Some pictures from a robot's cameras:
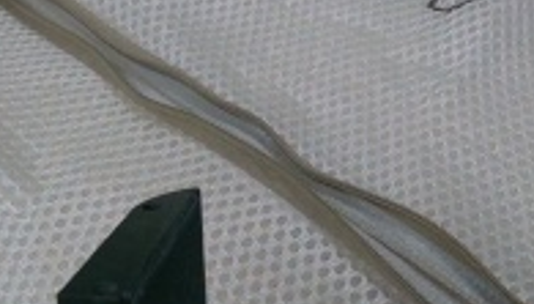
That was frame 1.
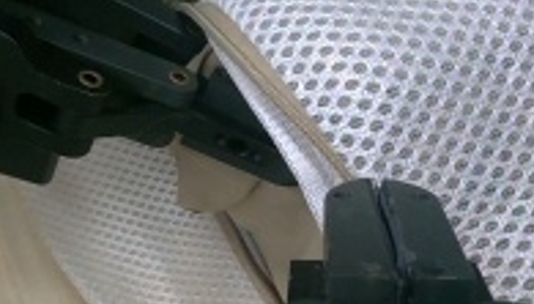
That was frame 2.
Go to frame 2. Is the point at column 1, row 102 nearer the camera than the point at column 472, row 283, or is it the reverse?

The point at column 472, row 283

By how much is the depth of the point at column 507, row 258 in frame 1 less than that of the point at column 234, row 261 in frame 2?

8.1cm

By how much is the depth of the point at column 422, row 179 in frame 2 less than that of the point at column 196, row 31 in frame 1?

6.4cm

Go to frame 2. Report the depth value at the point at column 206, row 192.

18.0cm

